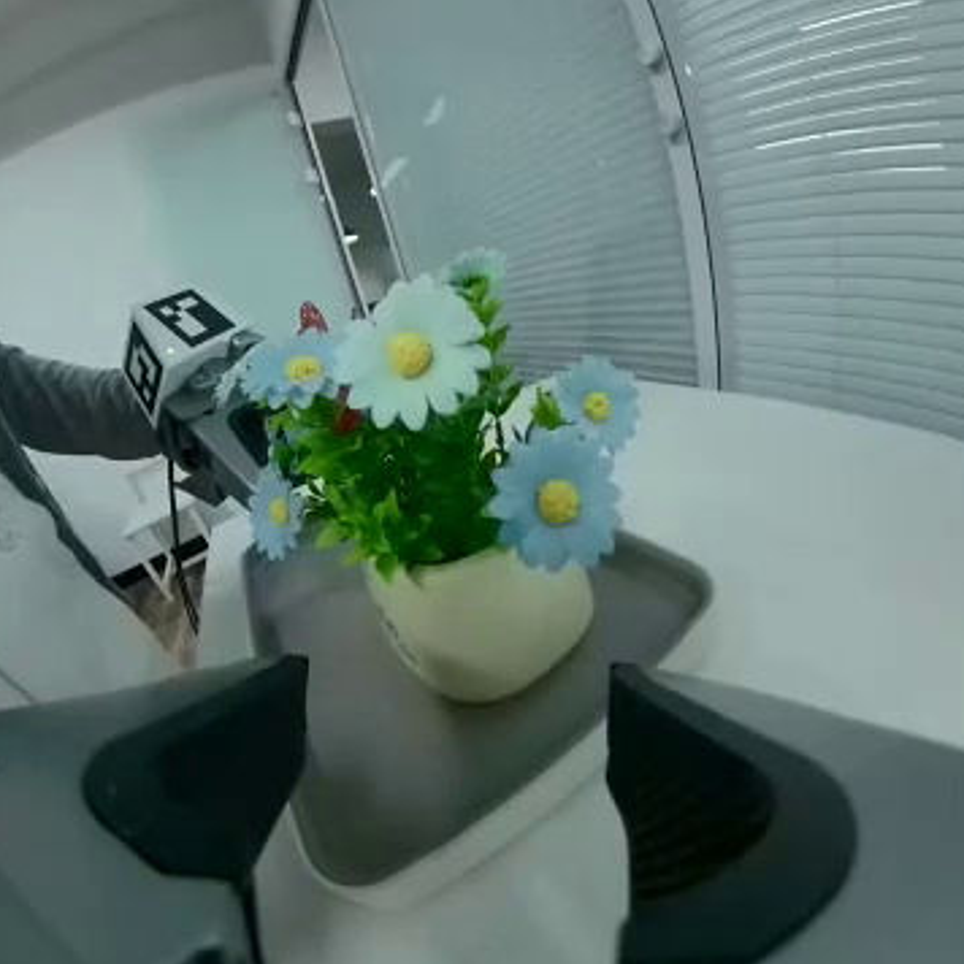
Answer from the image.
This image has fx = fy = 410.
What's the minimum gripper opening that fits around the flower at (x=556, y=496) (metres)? 0.034 m
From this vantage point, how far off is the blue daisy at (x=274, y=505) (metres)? 0.146 m
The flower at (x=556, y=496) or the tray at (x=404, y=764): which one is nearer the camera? the flower
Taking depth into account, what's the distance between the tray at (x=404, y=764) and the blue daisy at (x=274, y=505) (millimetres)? 129 mm
